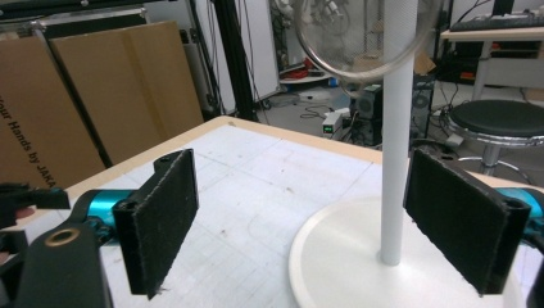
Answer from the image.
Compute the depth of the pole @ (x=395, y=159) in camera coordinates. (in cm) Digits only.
22.2
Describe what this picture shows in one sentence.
A robot gripper with two black padded fingers is in front of a white-topped table holding a white stand with a round base, in a cluttered workshop or lab.
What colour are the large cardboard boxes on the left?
Brown
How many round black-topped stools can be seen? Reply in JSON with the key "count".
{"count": 1}
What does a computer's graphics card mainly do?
It processes and produces the images shown on the screen.
